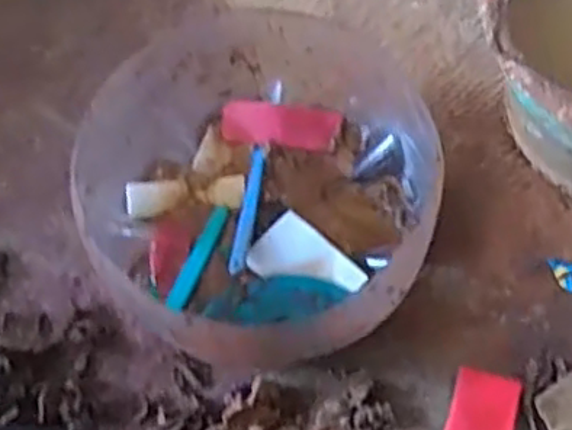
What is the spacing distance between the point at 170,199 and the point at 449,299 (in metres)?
0.230

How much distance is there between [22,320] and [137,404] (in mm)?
108

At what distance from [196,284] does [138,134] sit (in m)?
0.123

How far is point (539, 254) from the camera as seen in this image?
62.1 centimetres

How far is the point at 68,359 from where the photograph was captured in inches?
23.47

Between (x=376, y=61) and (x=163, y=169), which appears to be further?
(x=163, y=169)

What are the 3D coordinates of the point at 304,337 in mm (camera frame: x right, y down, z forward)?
(12, 78, 519)

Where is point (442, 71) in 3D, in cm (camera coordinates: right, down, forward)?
(13.7, -12.5, 70.5)

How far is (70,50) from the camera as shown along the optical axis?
0.720 m

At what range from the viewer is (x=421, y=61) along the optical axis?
28.07 inches

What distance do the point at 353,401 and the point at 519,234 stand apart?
18.6 centimetres

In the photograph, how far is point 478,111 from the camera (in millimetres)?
685

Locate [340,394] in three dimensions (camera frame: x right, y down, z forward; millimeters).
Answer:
(40, 130, 586)

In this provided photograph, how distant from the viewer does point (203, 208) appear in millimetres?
633

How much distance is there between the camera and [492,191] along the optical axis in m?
0.647

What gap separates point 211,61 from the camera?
63.5cm

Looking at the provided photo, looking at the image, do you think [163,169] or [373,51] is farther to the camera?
[163,169]

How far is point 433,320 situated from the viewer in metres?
0.612

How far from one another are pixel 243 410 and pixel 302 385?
49mm

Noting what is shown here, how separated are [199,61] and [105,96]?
0.277ft
